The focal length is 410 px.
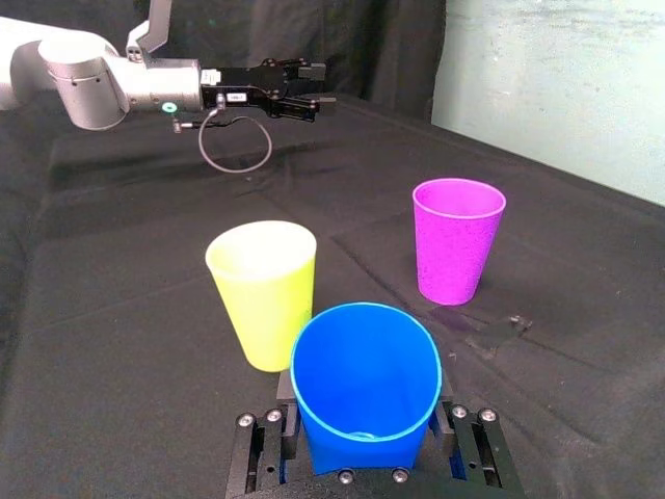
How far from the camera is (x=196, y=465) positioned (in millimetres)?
213

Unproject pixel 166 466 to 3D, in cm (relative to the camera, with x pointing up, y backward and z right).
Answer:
(-11.0, -21.3, -8.9)

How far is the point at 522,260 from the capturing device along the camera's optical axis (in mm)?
359

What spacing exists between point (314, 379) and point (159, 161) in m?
0.528

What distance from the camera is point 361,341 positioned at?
7.15 inches

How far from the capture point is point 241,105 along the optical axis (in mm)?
464

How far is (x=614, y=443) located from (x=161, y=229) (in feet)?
1.366

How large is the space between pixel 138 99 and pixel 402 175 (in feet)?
1.037

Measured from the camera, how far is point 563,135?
78.1 cm

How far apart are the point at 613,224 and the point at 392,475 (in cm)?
39.9

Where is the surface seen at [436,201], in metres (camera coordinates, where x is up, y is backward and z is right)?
(0.042, -0.316, 0.077)

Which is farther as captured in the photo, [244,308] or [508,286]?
[508,286]

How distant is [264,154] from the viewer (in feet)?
1.999

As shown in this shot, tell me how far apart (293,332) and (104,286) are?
0.202 meters

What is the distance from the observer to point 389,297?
12.69 inches

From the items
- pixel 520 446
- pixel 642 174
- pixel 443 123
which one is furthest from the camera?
pixel 443 123

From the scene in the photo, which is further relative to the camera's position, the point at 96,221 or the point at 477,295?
the point at 96,221

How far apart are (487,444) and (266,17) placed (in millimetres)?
884

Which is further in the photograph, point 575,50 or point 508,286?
point 575,50

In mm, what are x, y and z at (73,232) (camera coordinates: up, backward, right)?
(25, -431, -280)

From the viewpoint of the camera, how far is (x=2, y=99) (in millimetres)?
406

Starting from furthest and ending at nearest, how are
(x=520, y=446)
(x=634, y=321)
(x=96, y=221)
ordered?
(x=96, y=221)
(x=634, y=321)
(x=520, y=446)

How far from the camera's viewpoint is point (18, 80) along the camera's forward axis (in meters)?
0.409
